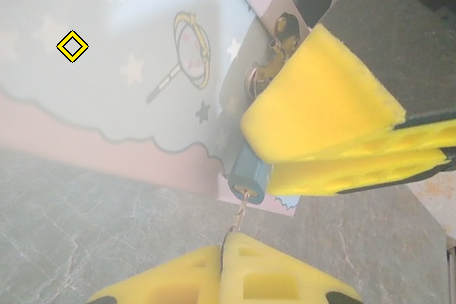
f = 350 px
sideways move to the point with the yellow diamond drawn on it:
1.0 inches to the left
